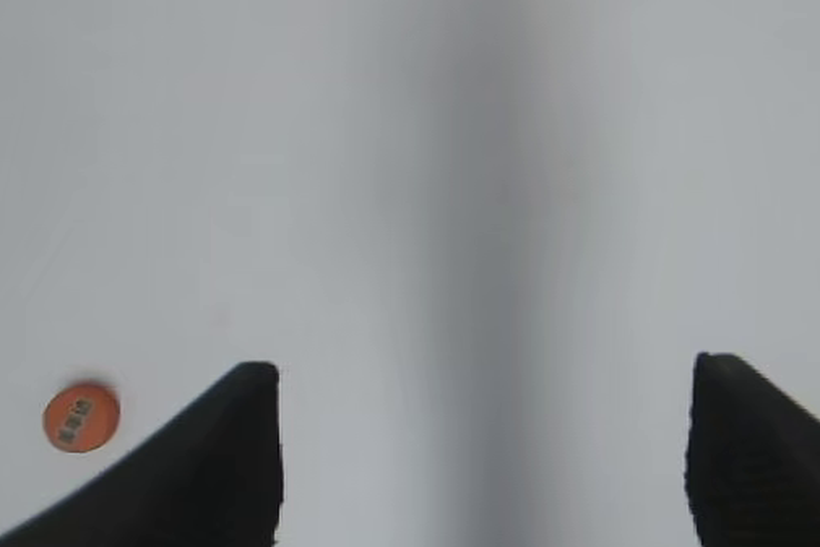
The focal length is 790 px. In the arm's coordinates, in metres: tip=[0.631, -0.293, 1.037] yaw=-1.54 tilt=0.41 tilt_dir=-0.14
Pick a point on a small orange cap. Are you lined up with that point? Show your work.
Small orange cap: pixel (82, 414)
Going straight down, the gripper lands at: (441, 295)
Gap right in the picture ≈ -0.157 m
Gap up in the picture ≈ -0.049 m
Picture right, in the arm's axes = (cos(yaw), sin(yaw)) = (cos(-1.54), sin(-1.54)) = (0.031, -1.000)
Picture up, in the arm's axes = (-sin(yaw), cos(yaw)) = (1.000, 0.031)
Move = gap right × picture right + gap up × picture up = -0.157 × (0.031, -1.000) + (-0.049) × (1.000, 0.031) = (-0.054, 0.155) m
Target = tip + move = (0.631, -0.293) + (-0.054, 0.155) = (0.577, -0.138) m
Distance to move = √((-0.054)² + 0.155²) = 0.164 m
Lined up (within 0.02 m)? 0.164 ≥ 0.02, so no
